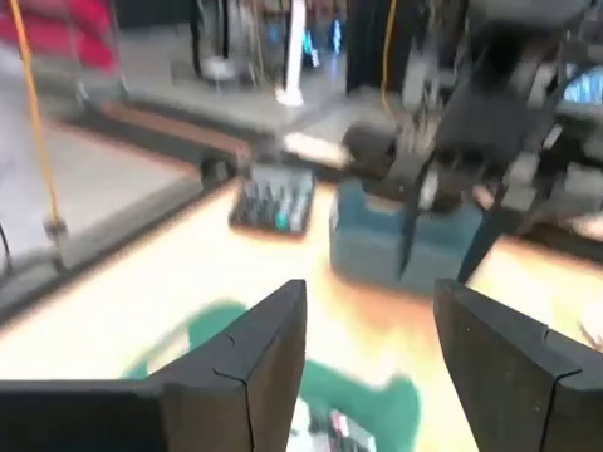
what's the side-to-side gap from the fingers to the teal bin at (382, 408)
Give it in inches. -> For the teal bin at (382, 408): 1.2 in right.
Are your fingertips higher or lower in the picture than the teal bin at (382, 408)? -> The fingertips are higher in the picture.
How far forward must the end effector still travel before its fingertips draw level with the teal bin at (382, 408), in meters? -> 0.171 m from the fingertips.
